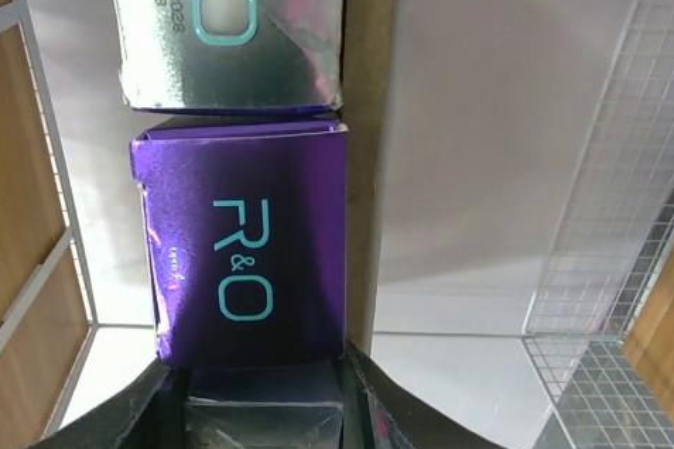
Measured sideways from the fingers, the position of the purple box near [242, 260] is 0.4 cm left.
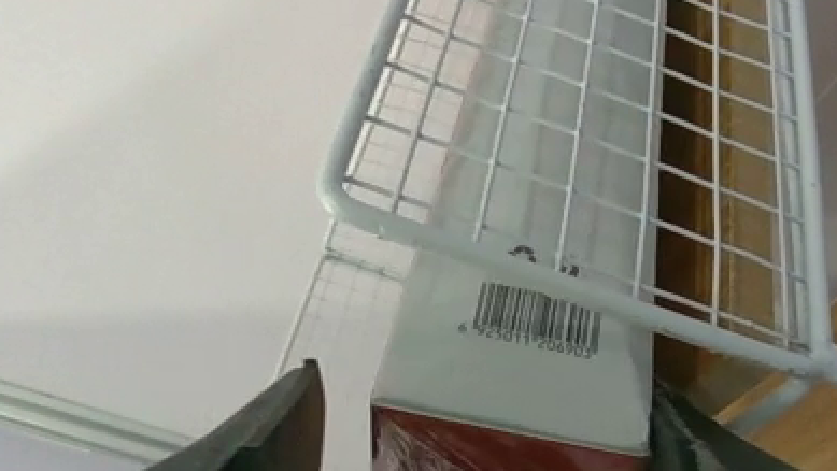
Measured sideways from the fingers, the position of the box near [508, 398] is 0.5 cm right.
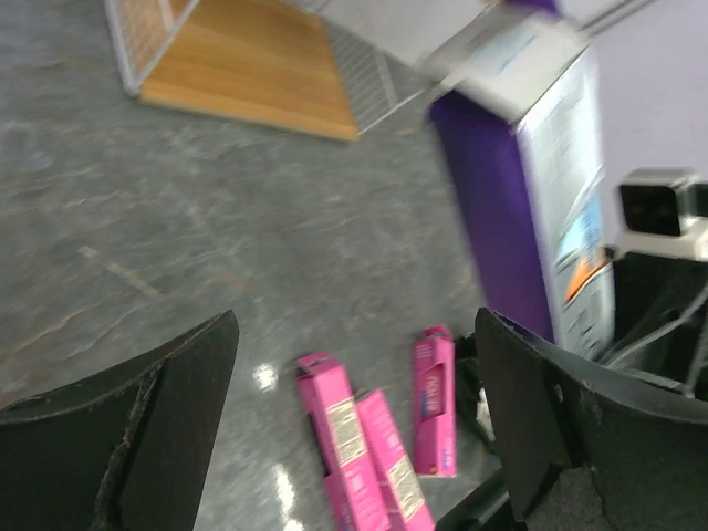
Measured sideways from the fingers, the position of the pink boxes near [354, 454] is 0.4 cm left.
